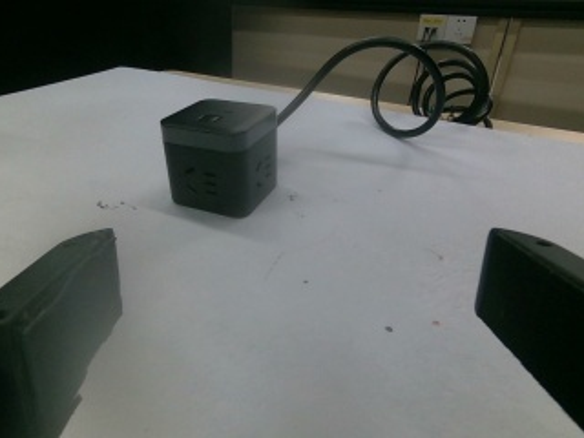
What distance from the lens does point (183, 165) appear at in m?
0.243

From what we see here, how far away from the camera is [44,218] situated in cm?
24.8

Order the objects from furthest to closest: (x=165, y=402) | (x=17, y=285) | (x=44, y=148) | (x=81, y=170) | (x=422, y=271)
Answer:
1. (x=44, y=148)
2. (x=81, y=170)
3. (x=422, y=271)
4. (x=165, y=402)
5. (x=17, y=285)

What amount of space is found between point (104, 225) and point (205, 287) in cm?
9.2

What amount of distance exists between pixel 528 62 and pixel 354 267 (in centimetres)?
136.3

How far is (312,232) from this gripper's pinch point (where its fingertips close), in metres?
0.127

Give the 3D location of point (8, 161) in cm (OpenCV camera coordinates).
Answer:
(-24.3, -4.9, 32.1)

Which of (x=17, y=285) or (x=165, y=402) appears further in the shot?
(x=165, y=402)

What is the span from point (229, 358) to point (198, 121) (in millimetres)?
141

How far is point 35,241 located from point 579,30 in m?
1.465

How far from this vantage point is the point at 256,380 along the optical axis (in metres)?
0.154

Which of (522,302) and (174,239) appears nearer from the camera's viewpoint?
(522,302)

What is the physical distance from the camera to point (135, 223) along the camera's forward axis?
245 mm

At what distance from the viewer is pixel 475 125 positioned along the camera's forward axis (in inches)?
16.51

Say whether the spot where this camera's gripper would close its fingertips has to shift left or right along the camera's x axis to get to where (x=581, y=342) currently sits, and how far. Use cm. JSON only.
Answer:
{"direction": "right", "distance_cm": 4.5}

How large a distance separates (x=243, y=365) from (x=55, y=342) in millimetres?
104

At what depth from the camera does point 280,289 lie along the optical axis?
7.79 inches

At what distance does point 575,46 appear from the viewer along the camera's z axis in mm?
1201

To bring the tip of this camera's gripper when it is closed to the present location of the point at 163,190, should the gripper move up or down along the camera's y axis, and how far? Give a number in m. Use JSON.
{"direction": "up", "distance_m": 0.027}

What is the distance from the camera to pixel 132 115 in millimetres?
425

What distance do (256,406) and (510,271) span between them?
10.3cm

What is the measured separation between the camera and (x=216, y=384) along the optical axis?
151 millimetres

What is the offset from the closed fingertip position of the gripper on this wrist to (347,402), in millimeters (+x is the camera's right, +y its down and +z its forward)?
(20, 61, 34)

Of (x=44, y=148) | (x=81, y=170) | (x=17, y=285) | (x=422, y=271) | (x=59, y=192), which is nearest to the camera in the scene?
(x=17, y=285)

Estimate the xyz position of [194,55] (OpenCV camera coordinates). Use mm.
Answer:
(-337, -562, 1339)

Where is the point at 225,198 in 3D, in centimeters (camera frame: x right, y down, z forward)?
(-4.2, -1.3, 24.5)

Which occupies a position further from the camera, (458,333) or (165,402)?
(458,333)
